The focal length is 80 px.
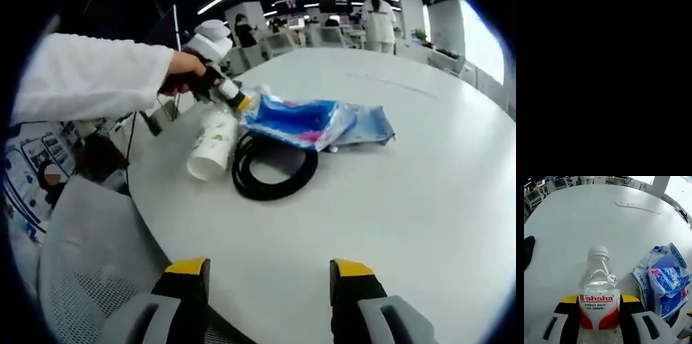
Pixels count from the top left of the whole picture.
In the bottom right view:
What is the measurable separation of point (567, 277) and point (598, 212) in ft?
0.72

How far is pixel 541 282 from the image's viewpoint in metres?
0.11

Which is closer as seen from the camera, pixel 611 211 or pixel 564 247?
pixel 564 247

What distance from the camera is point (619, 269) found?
0.15m

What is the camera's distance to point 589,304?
71 mm

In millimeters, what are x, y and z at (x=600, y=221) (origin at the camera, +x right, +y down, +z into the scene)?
(-20, -110, 202)

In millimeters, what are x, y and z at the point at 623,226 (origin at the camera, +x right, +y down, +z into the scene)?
(45, -93, 204)

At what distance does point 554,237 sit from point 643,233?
0.817 feet

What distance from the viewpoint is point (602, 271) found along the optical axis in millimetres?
94

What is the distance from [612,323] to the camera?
0.07m

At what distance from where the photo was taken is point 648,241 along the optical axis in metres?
0.20

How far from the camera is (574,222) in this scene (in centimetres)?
19.0

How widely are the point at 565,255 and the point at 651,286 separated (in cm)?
17.2

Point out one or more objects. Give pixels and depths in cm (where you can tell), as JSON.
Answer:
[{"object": "white round table", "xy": [589, 217], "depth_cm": 20.6}, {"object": "clear Wahaha water bottle", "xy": [598, 280]}, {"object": "pale ruler", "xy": [636, 207], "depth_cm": 28.8}]

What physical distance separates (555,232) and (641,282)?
235mm

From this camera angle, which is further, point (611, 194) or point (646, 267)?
point (611, 194)

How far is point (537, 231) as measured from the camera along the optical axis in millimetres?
165

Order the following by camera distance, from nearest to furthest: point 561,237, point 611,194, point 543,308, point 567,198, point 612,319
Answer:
point 612,319 < point 543,308 < point 561,237 < point 567,198 < point 611,194
